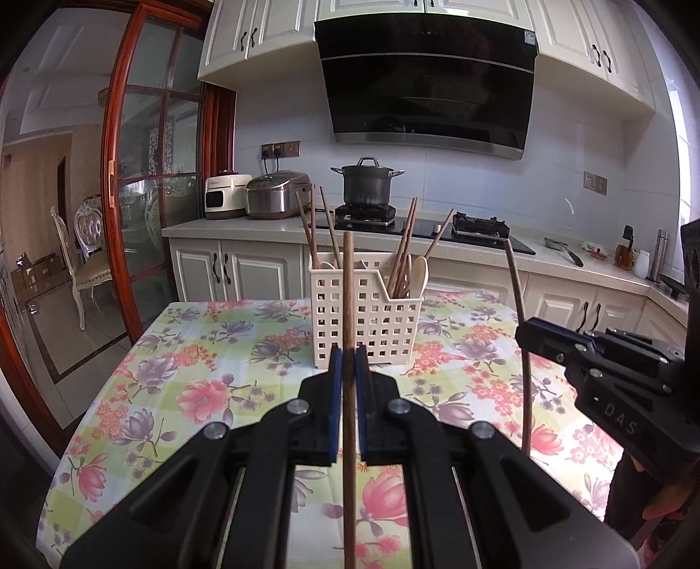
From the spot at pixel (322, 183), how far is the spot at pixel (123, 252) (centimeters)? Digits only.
110.1

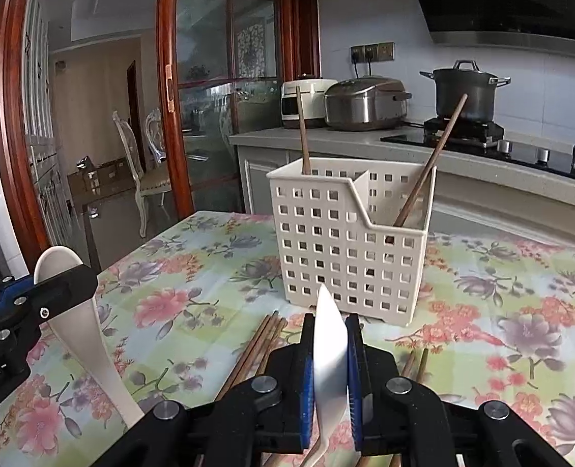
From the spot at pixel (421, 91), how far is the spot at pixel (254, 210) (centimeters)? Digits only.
91.8

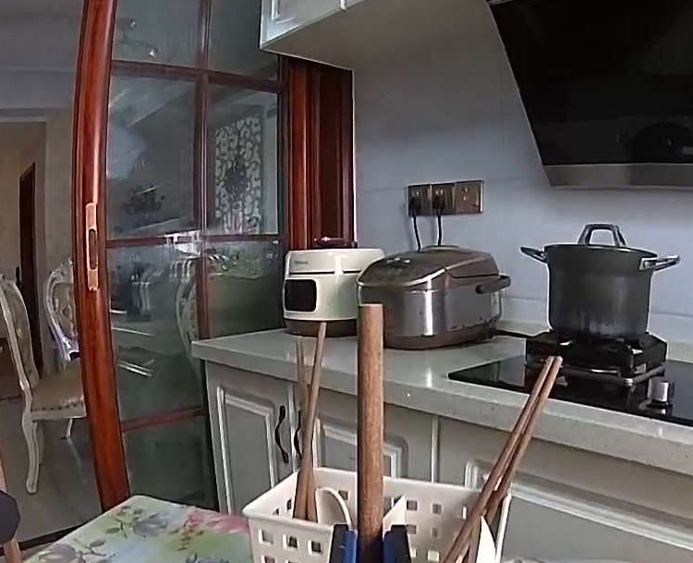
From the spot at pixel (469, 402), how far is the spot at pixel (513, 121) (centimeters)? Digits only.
87.5

